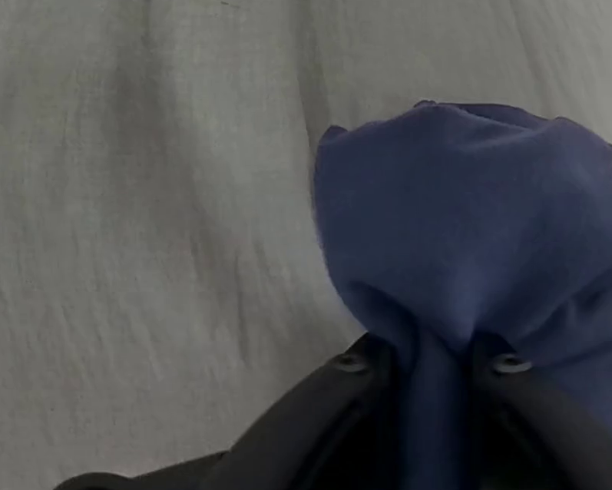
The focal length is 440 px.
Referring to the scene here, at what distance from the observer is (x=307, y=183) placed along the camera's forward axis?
127 mm

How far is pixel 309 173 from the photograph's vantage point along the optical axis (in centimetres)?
12.8

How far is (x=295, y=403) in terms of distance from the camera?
84 mm

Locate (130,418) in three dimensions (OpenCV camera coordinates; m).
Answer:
(-0.043, 0.042, 0.097)

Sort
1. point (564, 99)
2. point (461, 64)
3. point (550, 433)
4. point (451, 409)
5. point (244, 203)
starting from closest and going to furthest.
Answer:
point (550, 433)
point (451, 409)
point (244, 203)
point (461, 64)
point (564, 99)

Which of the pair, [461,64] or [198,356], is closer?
[198,356]

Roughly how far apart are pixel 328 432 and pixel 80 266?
67 mm

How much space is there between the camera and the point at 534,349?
0.338 ft

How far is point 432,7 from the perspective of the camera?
0.540 feet

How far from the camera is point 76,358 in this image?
3.74 inches

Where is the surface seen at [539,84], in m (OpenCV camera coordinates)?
(0.118, -0.080, 0.189)

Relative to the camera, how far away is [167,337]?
0.105 m

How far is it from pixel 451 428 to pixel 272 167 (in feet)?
0.271

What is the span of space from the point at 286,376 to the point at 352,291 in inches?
1.15

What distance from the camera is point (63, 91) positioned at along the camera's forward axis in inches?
4.01

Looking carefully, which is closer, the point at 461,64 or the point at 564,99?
the point at 461,64

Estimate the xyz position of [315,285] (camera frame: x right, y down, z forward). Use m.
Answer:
(0.002, 0.011, 0.124)

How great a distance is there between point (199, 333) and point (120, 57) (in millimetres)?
75

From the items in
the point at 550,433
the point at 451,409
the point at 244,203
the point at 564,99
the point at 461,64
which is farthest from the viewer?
the point at 564,99

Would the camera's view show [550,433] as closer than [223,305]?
Yes

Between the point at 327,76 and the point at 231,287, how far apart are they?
0.243 feet

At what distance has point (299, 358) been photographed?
11.8 cm

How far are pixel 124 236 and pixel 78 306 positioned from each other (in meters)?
0.020
